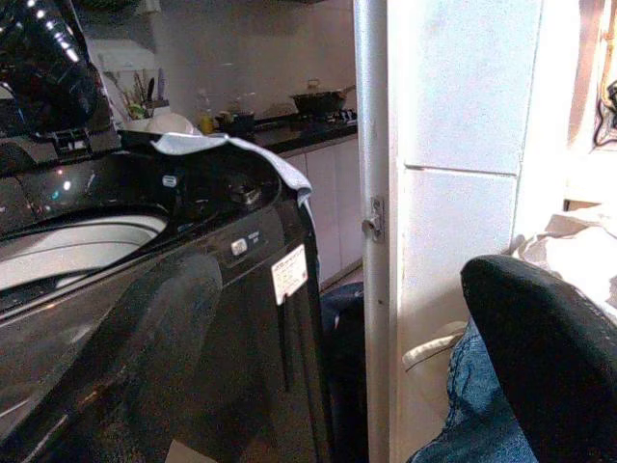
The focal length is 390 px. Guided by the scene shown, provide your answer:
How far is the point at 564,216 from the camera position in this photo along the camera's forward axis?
34.8 cm

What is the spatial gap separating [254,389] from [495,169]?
356 millimetres

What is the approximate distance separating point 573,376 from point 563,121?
1.621 ft

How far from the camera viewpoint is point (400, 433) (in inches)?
24.38

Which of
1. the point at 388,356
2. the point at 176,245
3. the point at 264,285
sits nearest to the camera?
the point at 176,245

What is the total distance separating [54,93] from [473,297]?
662 millimetres

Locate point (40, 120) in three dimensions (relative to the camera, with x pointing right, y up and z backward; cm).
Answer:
(-40.4, 16.9, -57.1)

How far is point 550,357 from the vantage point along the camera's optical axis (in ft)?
0.228

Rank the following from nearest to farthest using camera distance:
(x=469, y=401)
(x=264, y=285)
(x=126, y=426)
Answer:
(x=126, y=426) < (x=469, y=401) < (x=264, y=285)

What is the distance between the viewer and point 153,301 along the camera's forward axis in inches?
2.82

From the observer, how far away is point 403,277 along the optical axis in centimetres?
51.0

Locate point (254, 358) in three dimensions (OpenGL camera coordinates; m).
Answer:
(-0.067, -0.141, -0.441)

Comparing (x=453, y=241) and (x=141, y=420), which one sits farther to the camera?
(x=453, y=241)

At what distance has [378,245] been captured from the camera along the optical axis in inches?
19.98

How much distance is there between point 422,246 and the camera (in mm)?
477

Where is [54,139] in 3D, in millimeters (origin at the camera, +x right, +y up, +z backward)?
(-395, 145, -590)

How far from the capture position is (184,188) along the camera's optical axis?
550mm

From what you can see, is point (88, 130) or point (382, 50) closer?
point (382, 50)

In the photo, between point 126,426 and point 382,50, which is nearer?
point 126,426

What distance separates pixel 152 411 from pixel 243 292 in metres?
0.350

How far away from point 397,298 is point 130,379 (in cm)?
49.1

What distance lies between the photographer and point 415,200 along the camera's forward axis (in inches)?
18.13

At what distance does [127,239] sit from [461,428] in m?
0.608
